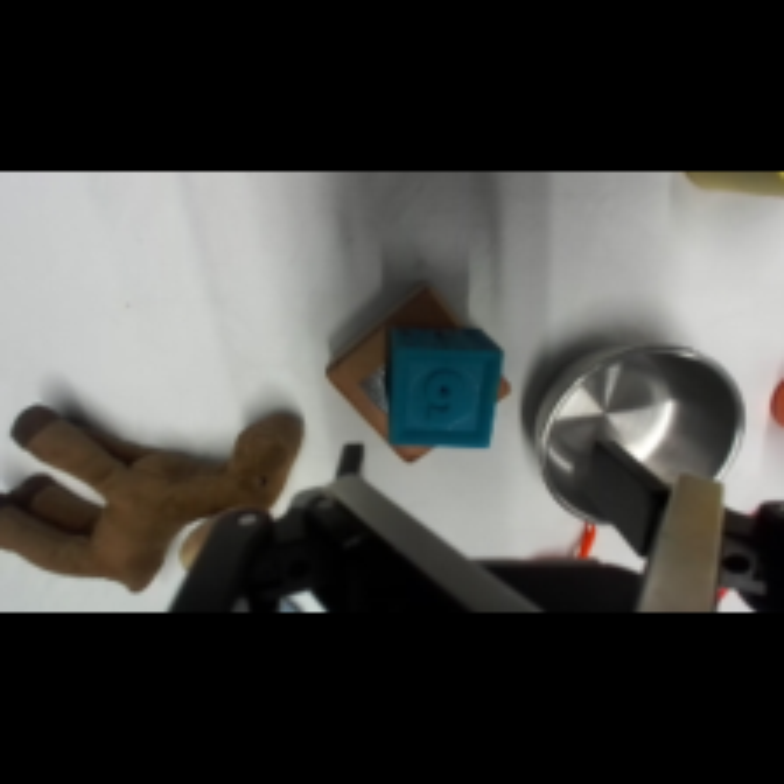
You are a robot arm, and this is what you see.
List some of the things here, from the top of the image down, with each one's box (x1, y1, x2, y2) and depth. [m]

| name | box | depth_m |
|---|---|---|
| brown wooden block | [326, 287, 462, 462] | 0.269 |
| teal cube block | [388, 329, 504, 448] | 0.211 |
| stainless steel bowl | [536, 346, 746, 525] | 0.307 |
| brown stuffed animal | [0, 406, 304, 592] | 0.281 |

